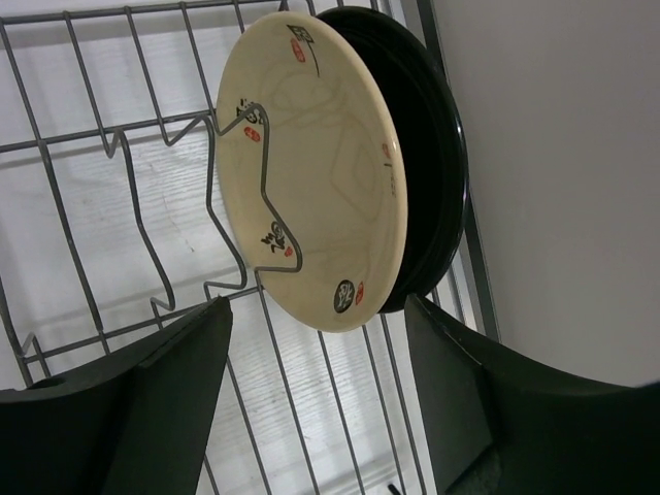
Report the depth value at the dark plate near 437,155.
The camera is 15.9 cm from the dark plate near 437,155.

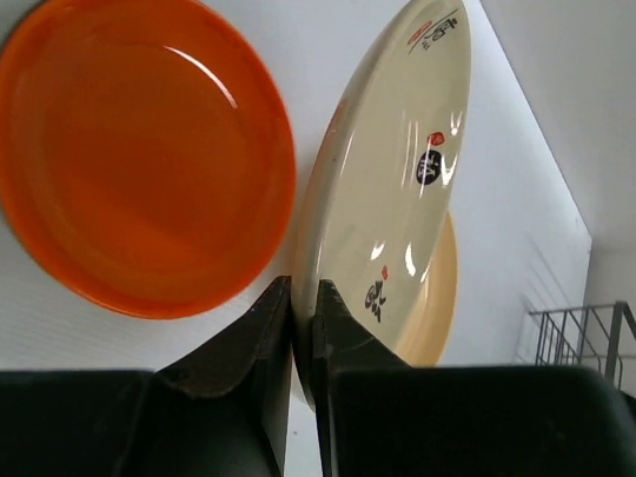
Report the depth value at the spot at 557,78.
The camera is 56.0 cm from the spot at 557,78.

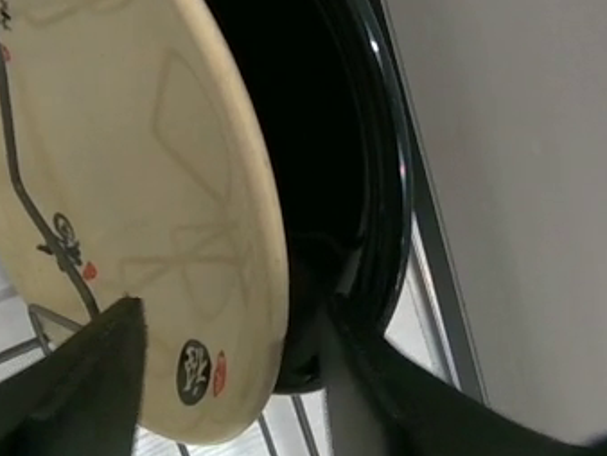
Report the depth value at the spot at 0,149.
The camera is 20.5 cm from the spot at 0,149.

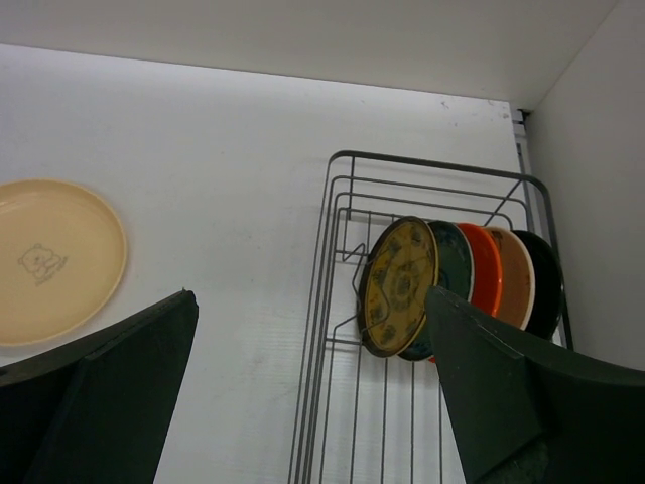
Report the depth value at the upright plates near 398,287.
The camera is 42.4 cm from the upright plates near 398,287.

